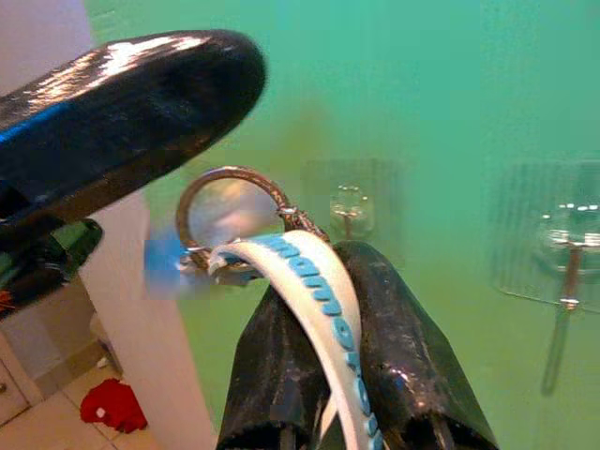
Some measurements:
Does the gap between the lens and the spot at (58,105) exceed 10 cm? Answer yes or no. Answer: no
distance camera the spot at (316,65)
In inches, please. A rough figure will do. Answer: Roughly 7 in.
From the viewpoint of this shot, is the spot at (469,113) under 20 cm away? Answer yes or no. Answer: yes
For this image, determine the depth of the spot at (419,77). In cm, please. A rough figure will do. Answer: Maybe 15 cm.
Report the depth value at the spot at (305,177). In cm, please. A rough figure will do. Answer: Estimated at 20 cm.
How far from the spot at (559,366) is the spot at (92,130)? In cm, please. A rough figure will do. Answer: Roughly 19 cm in a straight line.
